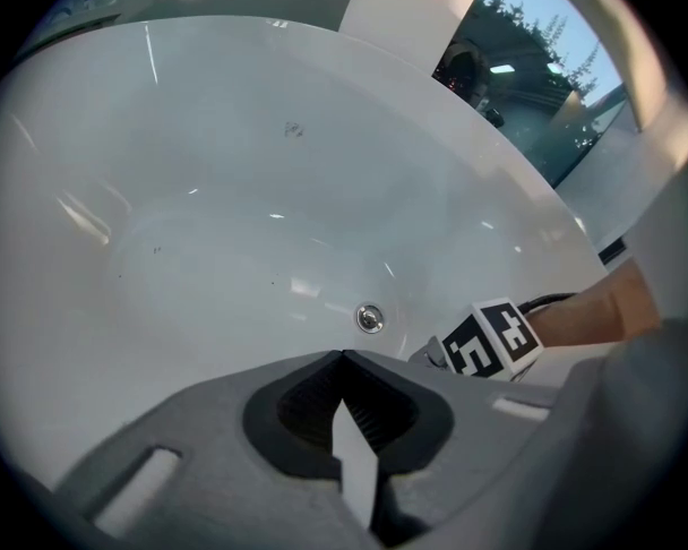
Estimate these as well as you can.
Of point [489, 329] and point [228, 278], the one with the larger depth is point [228, 278].
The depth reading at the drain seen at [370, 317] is 42 centimetres.
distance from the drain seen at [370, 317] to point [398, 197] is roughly 29 centimetres
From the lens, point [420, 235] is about 38 centimetres away.
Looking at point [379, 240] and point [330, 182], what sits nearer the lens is point [330, 182].
